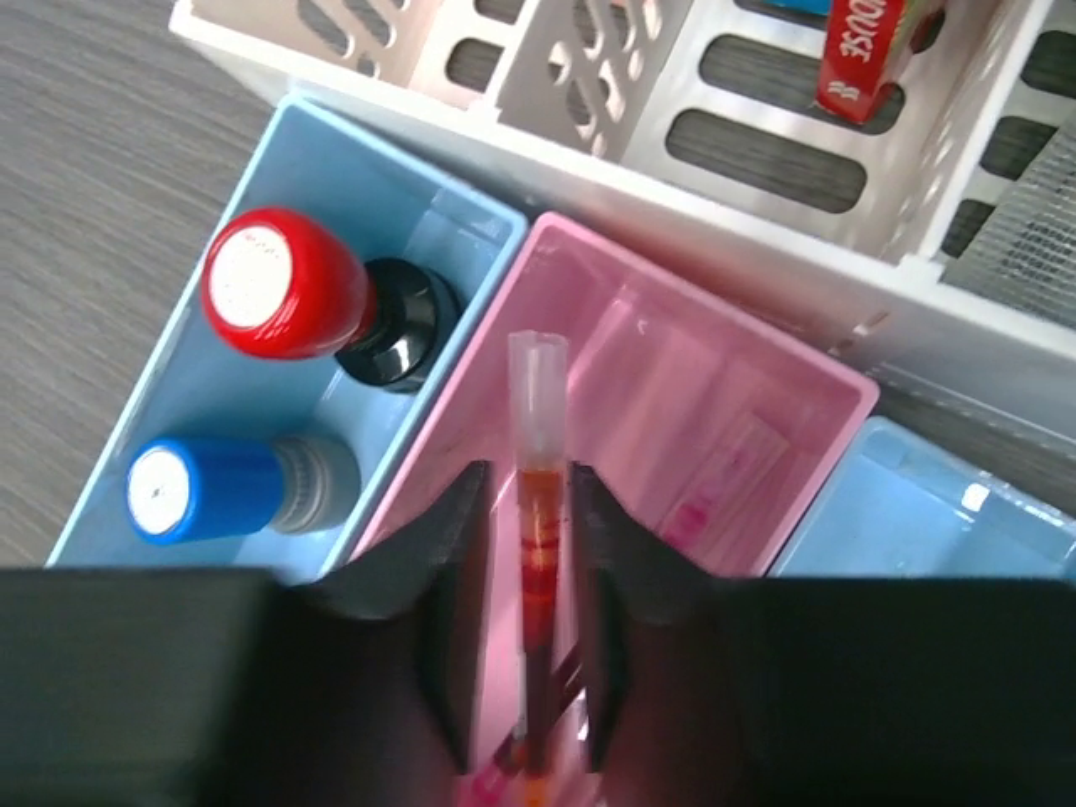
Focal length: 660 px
Q: Camera distance of the pink bin at pixel [715, 421]? Measure in centimeters. Reply in plain English.
A: Maybe 18.9 cm.
Q: Width of the red-capped cylinder at pixel [286, 293] greater than 5 cm? Yes or no?
A: no
Q: Which object lies further away from the lens, the red-capped cylinder at pixel [286, 293] or the light blue bin at pixel [320, 167]? Reply in plain English.
A: That would be the light blue bin.
